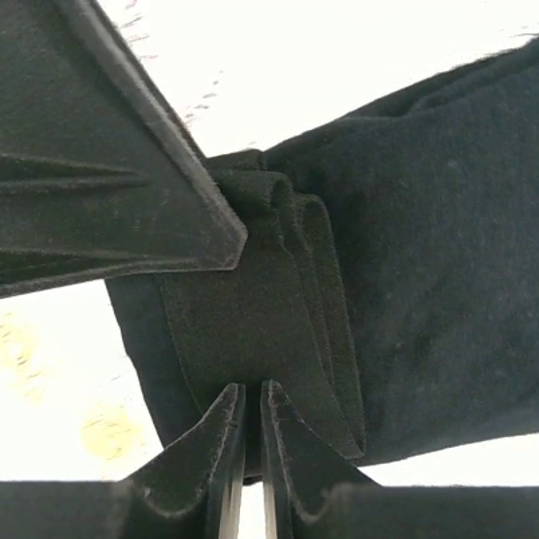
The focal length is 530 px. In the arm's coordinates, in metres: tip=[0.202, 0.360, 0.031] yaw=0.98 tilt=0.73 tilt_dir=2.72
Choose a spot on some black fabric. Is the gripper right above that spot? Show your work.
Black fabric: pixel (502, 195)
Going straight down, the gripper lands at: (251, 395)
Offset right in the picture: about 0.066 m
Offset up in the picture: about 0.055 m
Picture right, in the arm's axes = (cos(yaw), sin(yaw)) = (cos(0.98), sin(0.98)) = (0.557, 0.830)
Picture up, in the arm's axes = (-sin(yaw), cos(yaw)) = (-0.830, 0.557)
Move = offset right * picture right + offset up * picture up = 0.066 * (0.557, 0.830) + 0.055 * (-0.830, 0.557) = (-0.009, 0.085) m
Target = tip + move = (0.202, 0.360) + (-0.009, 0.085) = (0.193, 0.445) m
Distance to move = sqrt((-0.009)^2 + 0.085^2) = 0.085 m
Lined up (within 0.02 m)? 0.085 >= 0.02, so no
